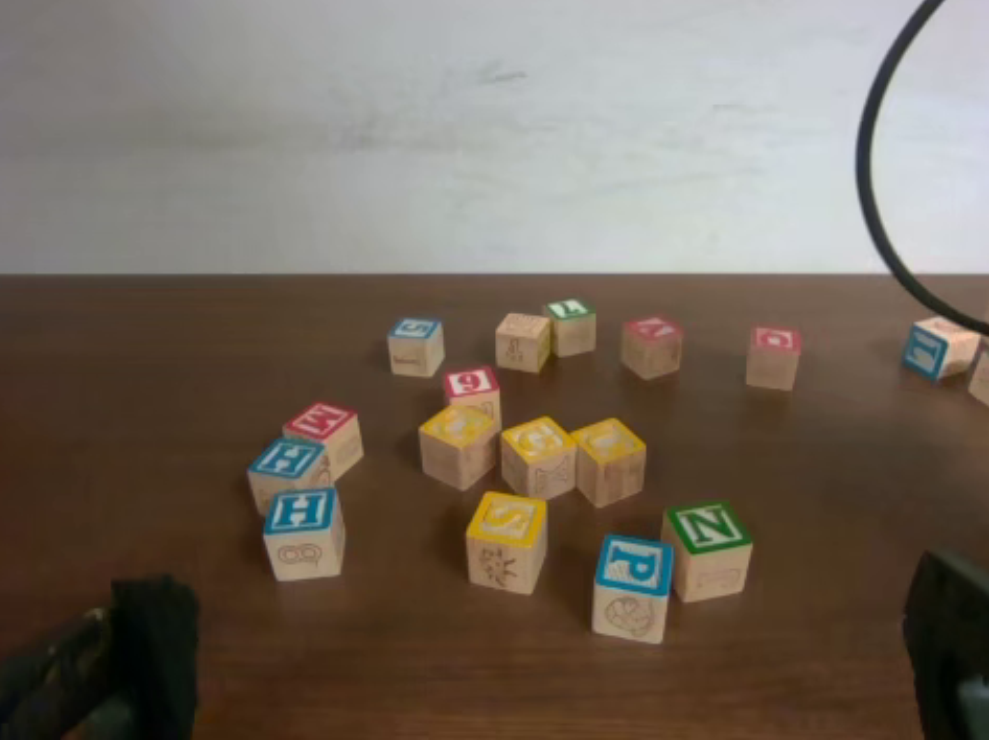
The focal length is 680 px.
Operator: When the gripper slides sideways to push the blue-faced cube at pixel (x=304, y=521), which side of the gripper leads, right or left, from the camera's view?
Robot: Left.
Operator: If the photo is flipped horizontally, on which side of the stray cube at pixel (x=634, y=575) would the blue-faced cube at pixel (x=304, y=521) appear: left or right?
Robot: Right.
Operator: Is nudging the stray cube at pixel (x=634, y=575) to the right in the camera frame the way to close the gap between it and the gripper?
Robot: No.
